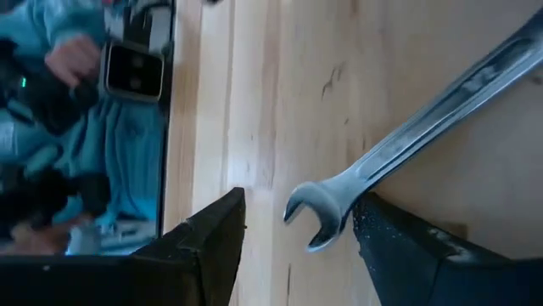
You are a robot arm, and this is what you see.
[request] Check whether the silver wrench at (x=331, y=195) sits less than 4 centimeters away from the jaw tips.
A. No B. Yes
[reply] B
